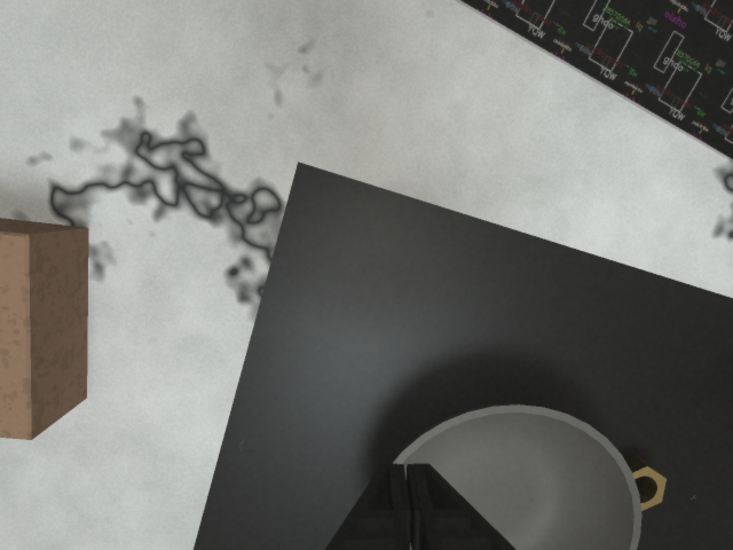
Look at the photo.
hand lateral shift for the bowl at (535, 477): right: 6.5 cm
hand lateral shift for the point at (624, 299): right: 9.9 cm
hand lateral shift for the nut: right: 11.5 cm
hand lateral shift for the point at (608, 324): right: 9.3 cm
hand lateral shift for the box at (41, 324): left: 11.7 cm
